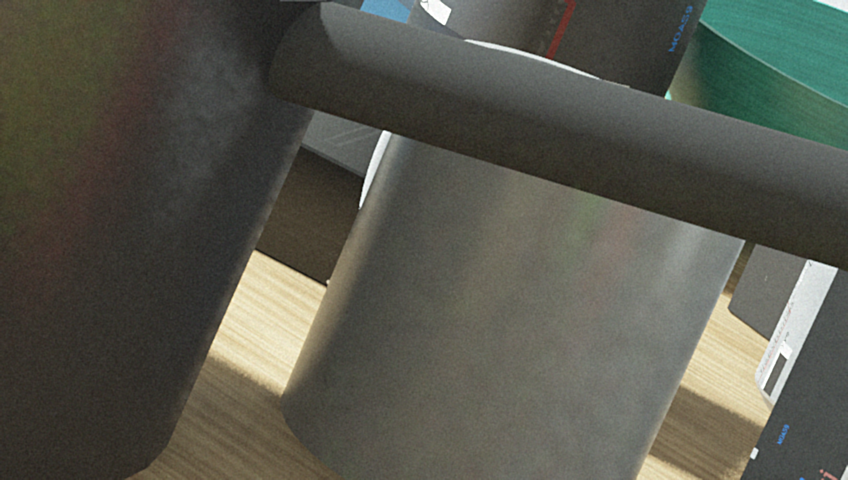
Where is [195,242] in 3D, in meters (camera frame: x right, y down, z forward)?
(-0.047, 0.001, 0.662)

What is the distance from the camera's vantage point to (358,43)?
2.110 feet

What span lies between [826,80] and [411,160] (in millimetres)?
492

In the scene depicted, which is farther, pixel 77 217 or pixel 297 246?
pixel 297 246

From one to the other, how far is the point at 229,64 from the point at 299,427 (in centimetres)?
14.1

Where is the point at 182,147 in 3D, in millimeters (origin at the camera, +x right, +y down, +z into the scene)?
(-48, -18, 641)

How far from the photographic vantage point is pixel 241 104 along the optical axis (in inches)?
25.51

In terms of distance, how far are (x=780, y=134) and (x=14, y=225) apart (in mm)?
148

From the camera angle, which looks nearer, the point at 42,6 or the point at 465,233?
the point at 42,6

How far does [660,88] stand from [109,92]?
1.465 ft

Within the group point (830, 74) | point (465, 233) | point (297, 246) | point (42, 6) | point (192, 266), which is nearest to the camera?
point (42, 6)

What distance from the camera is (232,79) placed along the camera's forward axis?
64.1cm

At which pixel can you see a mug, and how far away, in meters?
(499, 325), 0.724 meters

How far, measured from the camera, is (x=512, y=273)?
72.1 cm

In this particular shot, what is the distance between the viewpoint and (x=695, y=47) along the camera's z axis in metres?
1.08

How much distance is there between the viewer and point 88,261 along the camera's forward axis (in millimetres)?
640

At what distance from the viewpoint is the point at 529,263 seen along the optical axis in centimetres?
72.0

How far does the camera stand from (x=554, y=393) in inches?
28.73
